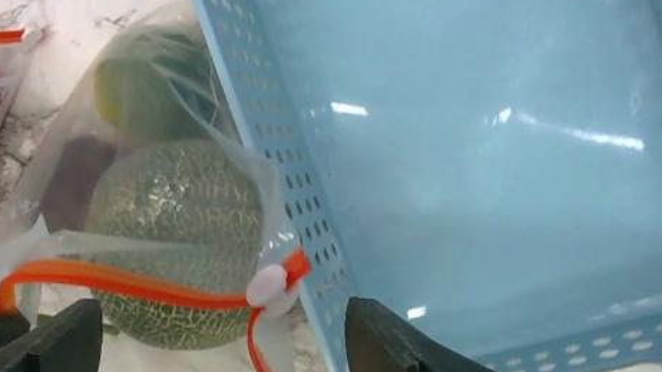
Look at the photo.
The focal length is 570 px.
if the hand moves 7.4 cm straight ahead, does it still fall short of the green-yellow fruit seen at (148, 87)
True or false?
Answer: True
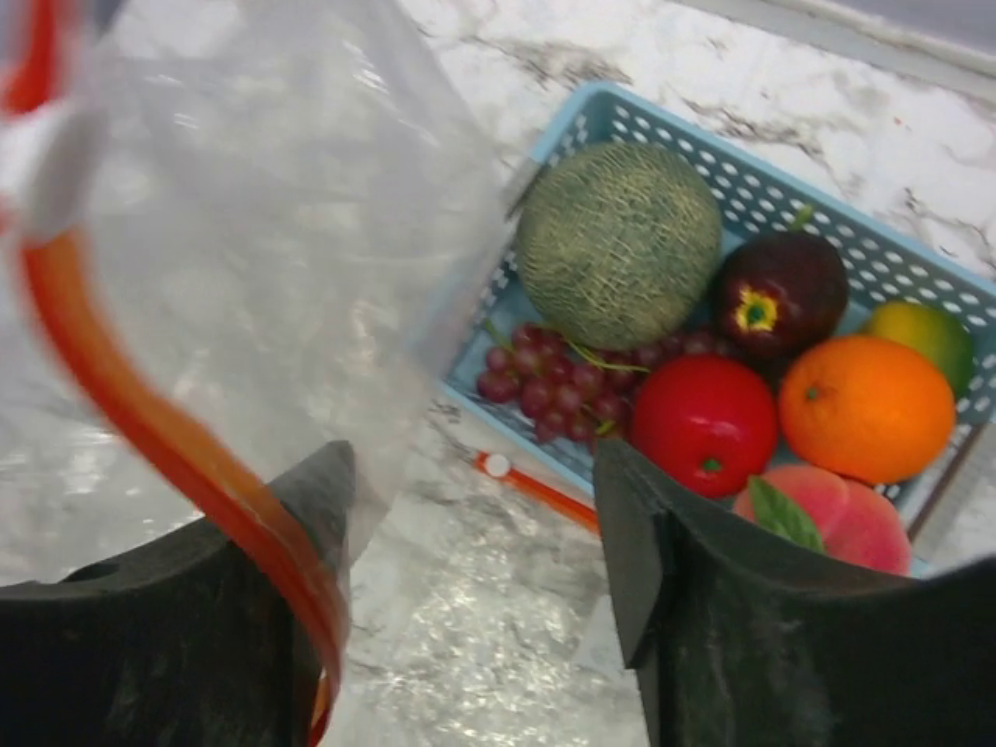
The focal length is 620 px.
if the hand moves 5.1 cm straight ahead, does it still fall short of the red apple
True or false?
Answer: True
